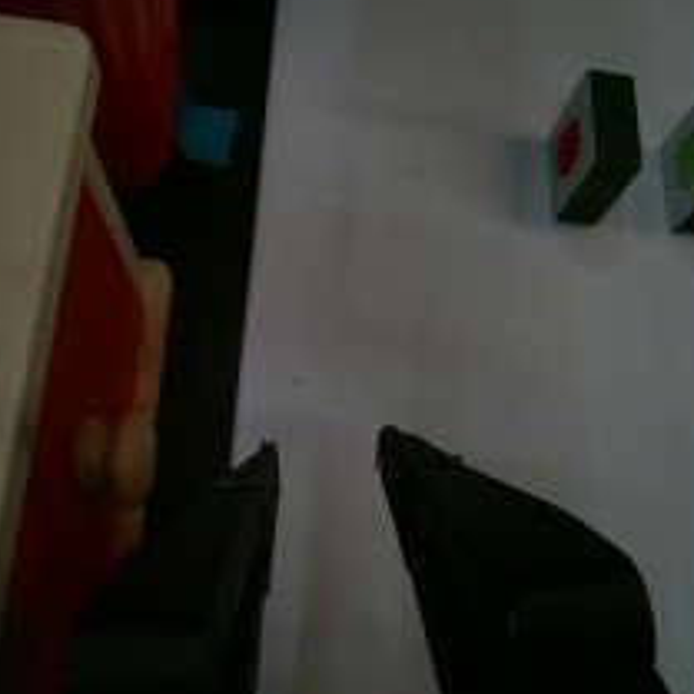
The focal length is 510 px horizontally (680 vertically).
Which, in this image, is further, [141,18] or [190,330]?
[190,330]

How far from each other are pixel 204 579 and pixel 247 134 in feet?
0.71

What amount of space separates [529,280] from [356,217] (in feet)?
0.28

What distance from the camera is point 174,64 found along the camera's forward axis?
22.5cm

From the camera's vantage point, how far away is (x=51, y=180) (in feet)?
0.38

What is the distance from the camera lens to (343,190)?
0.26 meters

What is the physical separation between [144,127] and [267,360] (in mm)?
92

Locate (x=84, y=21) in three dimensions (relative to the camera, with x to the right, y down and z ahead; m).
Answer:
(-0.084, -0.078, 0.161)

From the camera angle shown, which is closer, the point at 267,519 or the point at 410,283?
the point at 267,519

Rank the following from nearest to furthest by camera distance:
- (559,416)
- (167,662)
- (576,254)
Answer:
1. (167,662)
2. (559,416)
3. (576,254)

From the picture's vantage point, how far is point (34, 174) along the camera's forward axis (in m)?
0.12

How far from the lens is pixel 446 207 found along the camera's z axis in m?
0.26

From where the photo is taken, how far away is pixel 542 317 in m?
0.25

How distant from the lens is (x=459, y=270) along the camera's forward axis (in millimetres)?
250

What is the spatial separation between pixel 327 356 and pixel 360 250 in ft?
0.14

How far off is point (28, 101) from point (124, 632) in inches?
4.10

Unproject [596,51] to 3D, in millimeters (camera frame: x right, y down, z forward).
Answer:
(139, -124, 297)

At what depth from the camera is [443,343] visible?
238 mm

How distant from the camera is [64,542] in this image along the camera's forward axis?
135 mm

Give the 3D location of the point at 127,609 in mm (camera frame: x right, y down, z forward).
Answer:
(-31, 28, 71)

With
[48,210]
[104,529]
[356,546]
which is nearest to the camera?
[48,210]

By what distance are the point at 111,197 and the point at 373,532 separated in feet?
0.45

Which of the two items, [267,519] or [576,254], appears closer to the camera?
[267,519]
